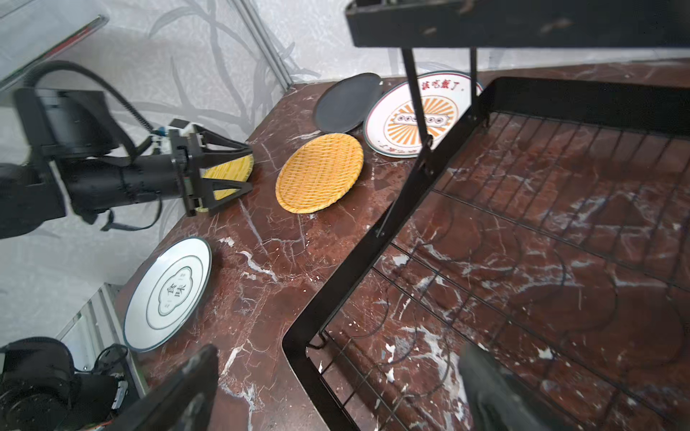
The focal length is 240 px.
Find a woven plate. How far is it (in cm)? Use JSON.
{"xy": [320, 172], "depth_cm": 47.0}
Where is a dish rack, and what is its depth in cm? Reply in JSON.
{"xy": [523, 255], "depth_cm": 26.3}
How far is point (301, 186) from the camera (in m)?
0.467
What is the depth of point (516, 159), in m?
0.323
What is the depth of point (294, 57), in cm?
71.7
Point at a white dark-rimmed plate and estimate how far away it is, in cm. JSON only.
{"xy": [164, 301], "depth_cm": 46.2}
